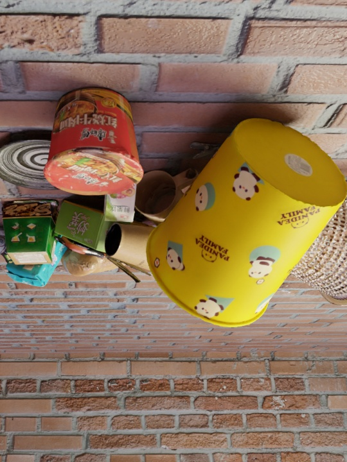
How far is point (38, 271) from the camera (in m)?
1.24
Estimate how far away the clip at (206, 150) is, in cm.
95.3
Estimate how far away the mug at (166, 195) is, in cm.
106.4
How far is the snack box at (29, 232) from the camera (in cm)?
119.0
